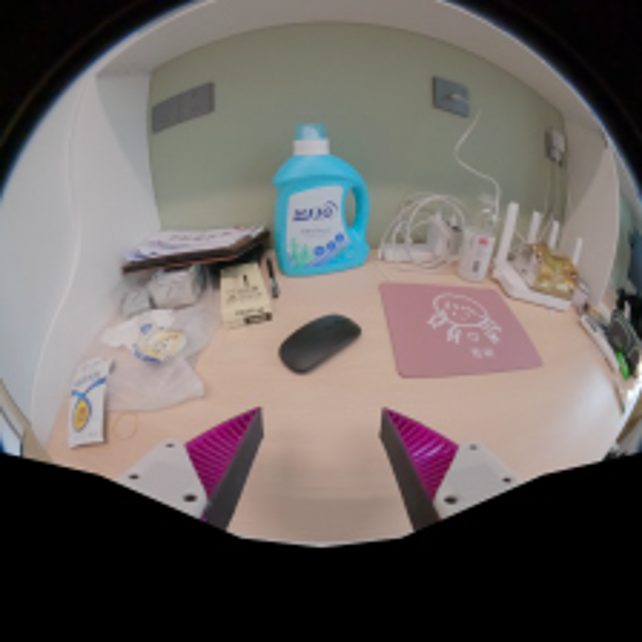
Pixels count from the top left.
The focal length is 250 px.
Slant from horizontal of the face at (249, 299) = 4 degrees
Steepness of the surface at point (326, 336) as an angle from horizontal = 12 degrees
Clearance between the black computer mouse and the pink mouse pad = 4.4 cm
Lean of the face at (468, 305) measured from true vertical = 90 degrees
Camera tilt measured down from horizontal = 39 degrees
